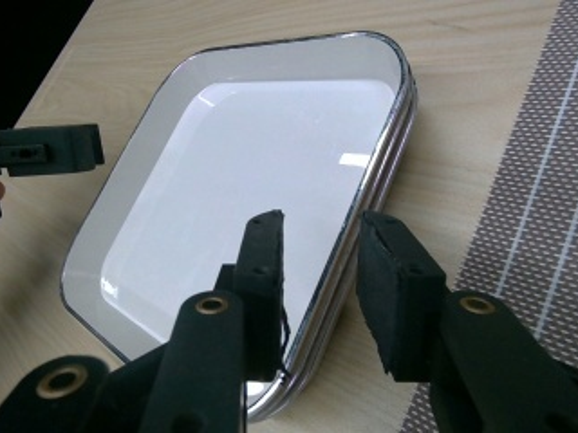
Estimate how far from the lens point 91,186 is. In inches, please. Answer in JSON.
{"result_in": 11.2}
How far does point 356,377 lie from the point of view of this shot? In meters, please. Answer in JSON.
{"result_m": 0.132}
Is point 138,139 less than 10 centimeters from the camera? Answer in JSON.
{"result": false}
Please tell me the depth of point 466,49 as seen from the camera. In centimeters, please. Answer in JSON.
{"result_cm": 16.1}
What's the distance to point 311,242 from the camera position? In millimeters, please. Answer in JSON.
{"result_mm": 159}
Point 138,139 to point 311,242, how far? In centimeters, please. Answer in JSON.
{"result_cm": 12.8}
